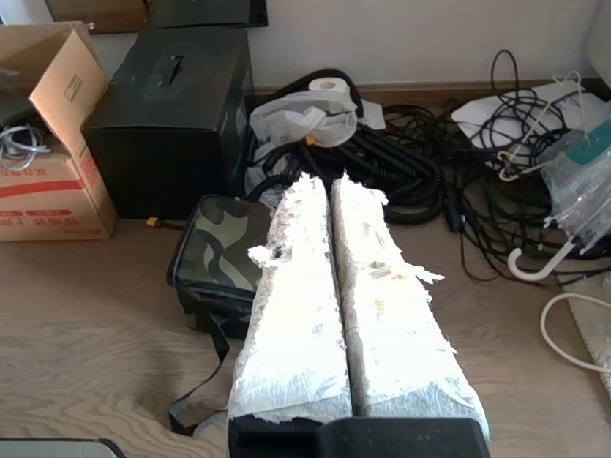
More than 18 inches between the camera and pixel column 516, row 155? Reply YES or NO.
YES
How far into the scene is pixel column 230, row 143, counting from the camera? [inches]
Its depth is about 36.1 inches.
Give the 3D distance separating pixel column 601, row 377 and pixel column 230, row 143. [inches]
They're about 29.8 inches apart.
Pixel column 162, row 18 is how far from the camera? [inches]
Depth: 43.4 inches.
